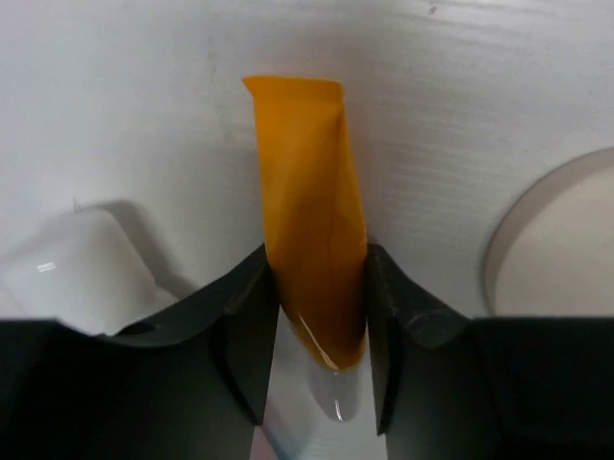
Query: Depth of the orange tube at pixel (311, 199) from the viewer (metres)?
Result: 0.115 m.
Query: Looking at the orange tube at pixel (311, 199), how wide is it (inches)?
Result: 1.1 in.
